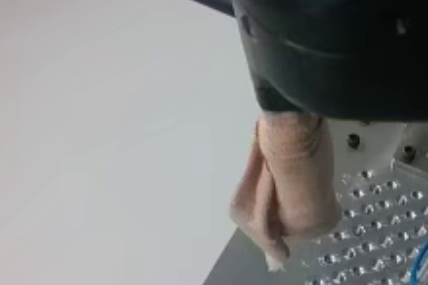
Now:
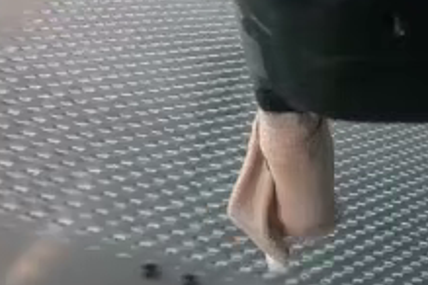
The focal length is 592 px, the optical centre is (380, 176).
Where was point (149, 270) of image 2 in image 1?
out of view
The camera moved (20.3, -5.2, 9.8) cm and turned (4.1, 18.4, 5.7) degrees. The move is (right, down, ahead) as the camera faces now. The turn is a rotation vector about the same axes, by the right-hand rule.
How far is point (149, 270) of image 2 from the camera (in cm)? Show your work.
Same point in image 1: out of view, so can't triangulate
Depth ≈ 44.6 cm
